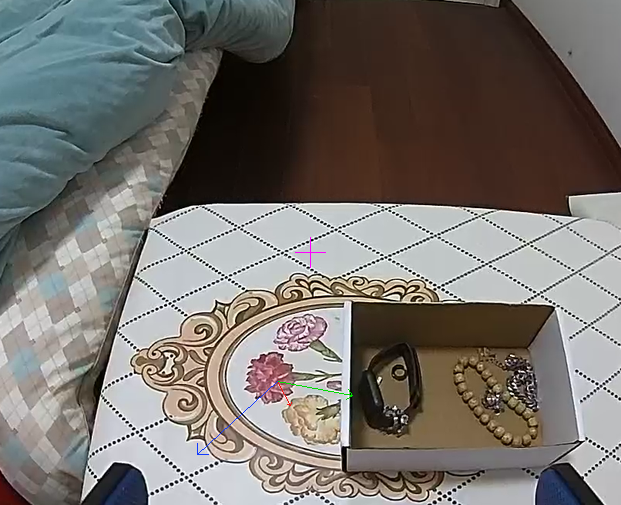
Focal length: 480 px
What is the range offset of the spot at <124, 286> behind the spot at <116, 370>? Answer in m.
0.083
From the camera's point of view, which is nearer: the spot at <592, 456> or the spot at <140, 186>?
spot at <592, 456>
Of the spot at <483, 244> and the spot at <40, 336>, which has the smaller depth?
spot at <40, 336>
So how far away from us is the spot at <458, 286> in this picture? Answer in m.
0.453
